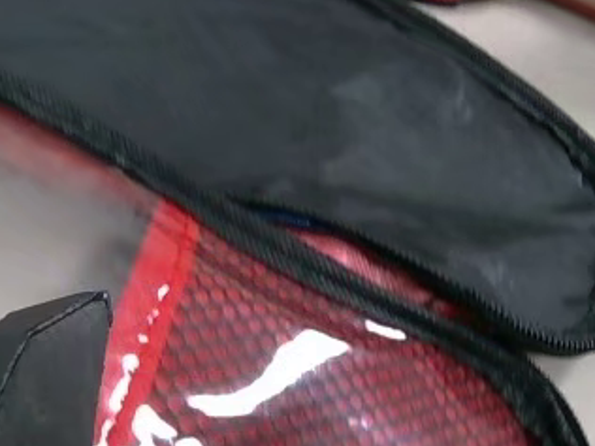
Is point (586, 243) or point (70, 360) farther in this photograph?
point (586, 243)

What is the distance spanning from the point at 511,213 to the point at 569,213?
2.0cm

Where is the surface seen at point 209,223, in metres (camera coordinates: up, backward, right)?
(0.000, -0.144, -0.017)

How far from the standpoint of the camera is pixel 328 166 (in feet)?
0.67

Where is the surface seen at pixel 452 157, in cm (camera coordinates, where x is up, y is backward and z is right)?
(2.0, -22.4, 4.7)

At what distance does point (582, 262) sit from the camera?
20.7cm

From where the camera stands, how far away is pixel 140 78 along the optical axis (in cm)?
21.2

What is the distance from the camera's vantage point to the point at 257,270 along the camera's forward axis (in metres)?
0.14

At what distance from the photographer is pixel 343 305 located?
14.7cm

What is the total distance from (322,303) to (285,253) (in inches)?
0.50

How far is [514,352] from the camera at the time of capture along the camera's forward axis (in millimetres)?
156

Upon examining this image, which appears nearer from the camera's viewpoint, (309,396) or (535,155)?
(309,396)

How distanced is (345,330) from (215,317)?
0.086 feet

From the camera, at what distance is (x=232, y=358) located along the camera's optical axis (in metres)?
0.14

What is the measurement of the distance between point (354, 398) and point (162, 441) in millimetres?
38

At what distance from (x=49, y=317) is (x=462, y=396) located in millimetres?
93

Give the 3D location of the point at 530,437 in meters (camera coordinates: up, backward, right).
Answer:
(-0.043, -0.147, 0.046)

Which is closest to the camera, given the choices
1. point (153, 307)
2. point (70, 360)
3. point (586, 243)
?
point (70, 360)

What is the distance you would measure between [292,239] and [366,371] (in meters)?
0.03

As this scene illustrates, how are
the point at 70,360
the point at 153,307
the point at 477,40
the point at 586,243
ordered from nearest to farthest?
the point at 70,360 < the point at 153,307 < the point at 586,243 < the point at 477,40

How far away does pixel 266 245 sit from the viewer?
144mm

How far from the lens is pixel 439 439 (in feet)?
0.47

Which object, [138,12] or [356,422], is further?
[138,12]
